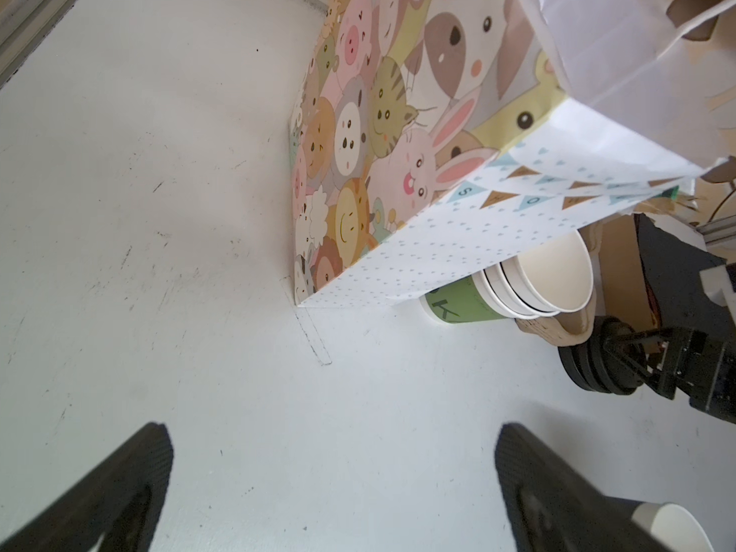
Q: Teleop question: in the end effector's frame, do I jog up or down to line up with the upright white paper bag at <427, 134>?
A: Up.
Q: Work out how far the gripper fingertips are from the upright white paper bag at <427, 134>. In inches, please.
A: Approximately 4.8 in.
